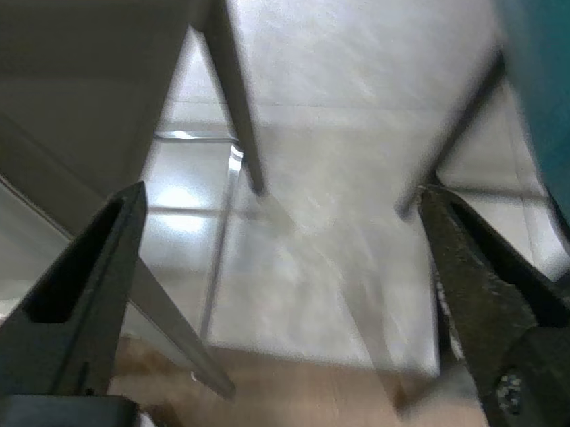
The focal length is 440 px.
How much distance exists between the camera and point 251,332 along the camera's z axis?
79.1cm

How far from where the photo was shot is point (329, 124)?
1.02 meters

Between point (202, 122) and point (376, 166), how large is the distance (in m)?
0.42

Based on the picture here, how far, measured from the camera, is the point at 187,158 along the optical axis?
3.244ft

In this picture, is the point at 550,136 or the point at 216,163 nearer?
the point at 550,136

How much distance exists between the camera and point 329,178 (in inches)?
37.38

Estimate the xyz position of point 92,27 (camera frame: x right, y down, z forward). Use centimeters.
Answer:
(-17.1, -16.5, 37.1)

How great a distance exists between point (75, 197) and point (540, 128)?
286 mm

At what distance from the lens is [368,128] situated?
3.311 ft

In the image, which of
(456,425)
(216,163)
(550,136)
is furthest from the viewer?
(216,163)

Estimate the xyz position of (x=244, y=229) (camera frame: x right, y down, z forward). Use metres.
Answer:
(-0.086, 0.033, 0.896)

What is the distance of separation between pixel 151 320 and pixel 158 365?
43.1cm

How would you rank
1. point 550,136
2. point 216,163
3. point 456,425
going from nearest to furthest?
point 550,136 < point 456,425 < point 216,163

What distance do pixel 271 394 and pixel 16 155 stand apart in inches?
25.20

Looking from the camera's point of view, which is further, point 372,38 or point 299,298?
point 372,38

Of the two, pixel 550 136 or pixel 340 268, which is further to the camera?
pixel 340 268

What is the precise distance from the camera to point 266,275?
0.84m

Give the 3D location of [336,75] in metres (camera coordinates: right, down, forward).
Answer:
(0.126, -0.346, 1.097)

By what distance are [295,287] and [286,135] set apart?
0.37m

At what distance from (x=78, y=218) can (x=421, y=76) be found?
1.00 metres

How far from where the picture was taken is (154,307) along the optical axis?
40.5 centimetres

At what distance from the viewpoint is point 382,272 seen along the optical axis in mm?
838

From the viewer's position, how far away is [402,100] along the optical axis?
1.04 metres
